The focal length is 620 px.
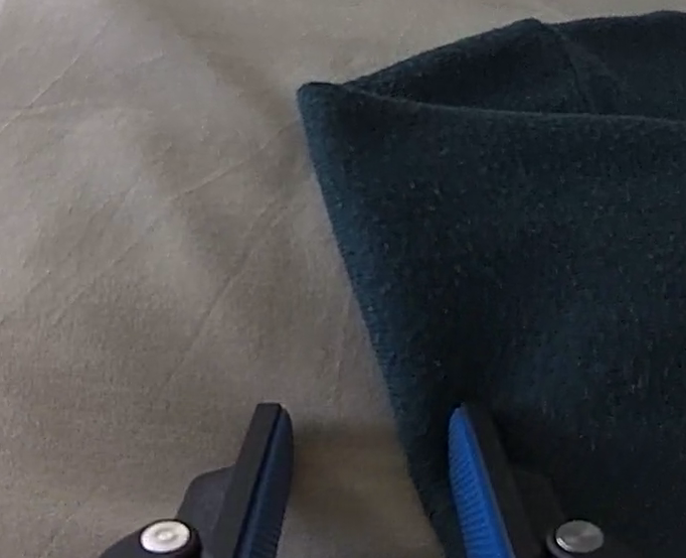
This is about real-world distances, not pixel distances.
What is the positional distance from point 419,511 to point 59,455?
0.241 feet

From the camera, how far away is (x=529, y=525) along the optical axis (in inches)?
3.09

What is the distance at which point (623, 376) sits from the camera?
0.11m

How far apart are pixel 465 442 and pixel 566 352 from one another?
0.03 m

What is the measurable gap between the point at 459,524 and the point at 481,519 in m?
0.02

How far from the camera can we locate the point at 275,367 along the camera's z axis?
0.13 m

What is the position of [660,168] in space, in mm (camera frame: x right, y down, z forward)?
(81, -28, 141)

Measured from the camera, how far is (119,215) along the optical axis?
0.15 metres

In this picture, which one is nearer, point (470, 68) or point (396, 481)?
point (396, 481)

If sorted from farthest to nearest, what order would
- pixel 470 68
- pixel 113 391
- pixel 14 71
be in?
pixel 14 71
pixel 470 68
pixel 113 391

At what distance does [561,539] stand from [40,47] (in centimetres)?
21.9

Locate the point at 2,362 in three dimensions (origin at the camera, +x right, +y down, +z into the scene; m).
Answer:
(-0.079, 0.020, 0.127)

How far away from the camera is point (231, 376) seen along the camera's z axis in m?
0.13

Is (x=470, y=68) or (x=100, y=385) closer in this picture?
(x=100, y=385)

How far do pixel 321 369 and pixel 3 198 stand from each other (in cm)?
10.5

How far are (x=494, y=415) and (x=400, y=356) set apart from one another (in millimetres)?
22

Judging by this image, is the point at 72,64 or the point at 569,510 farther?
the point at 72,64

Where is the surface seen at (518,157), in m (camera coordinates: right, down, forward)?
(0.042, -0.029, 0.142)

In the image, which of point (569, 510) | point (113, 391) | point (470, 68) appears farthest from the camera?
point (470, 68)

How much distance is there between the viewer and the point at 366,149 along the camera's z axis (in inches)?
5.66

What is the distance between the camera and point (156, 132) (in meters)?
0.17

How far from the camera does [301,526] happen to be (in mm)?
108

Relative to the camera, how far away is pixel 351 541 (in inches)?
4.20
